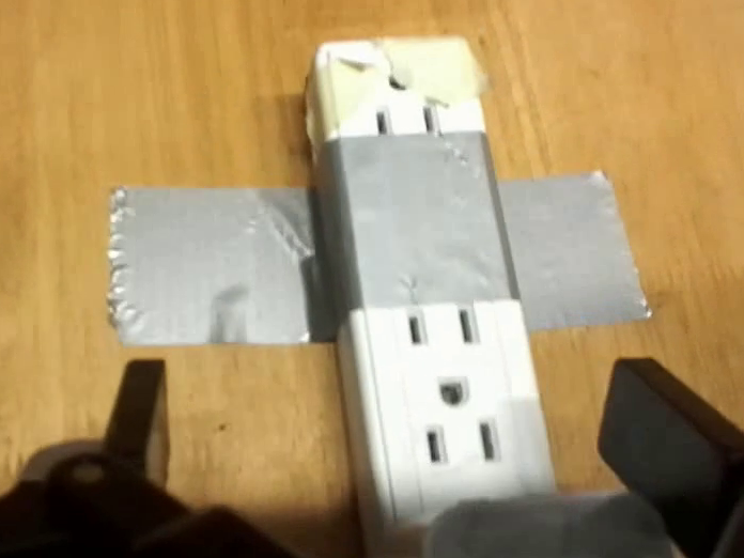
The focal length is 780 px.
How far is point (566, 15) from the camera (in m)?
0.262
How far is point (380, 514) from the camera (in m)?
0.184
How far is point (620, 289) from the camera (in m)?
0.233
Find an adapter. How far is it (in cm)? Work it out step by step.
Location: (416, 376)
Endpoints: (334, 307), (514, 275)
Span in the image = √((514 - 334)² + (307 - 275)²) = 183 px
Real span ≈ 4.7 cm
Distance = focal length × real span / span in the image = 780 × 4.7 / 183 = 20.0 cm
